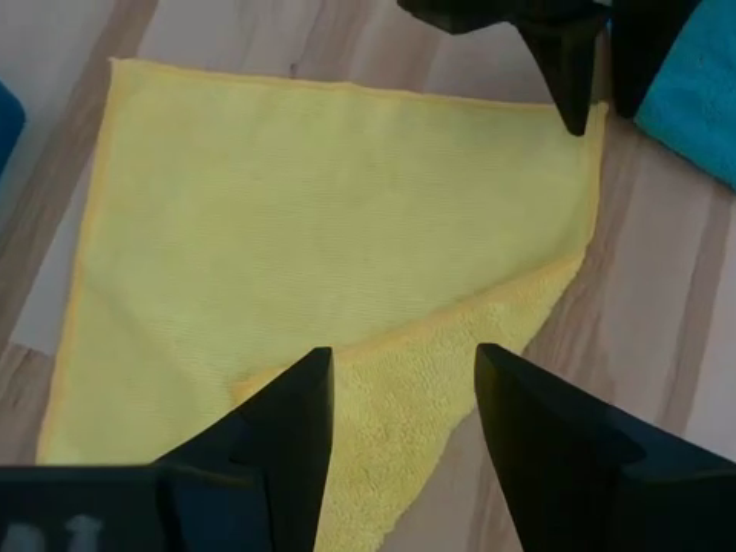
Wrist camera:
[request] distance camera the spot at 285,374
Use cm.
[reply] 8.9
[request] Can you estimate how far the spot at 285,374 is from the spot at 66,433, in cm?
[reply] 23.8
[request] i need the depth for the spot at 538,430
Use cm.
[reply] 7.5
[request] Looking at this photo, would you say the spot at 66,433 is nearer to the camera than the spot at 676,442?
[reply] no
[request] Find the depth of the spot at 158,299. Use cm.
[reply] 27.5
[request] please estimate depth for the spot at 65,351
Use cm.
[reply] 26.9
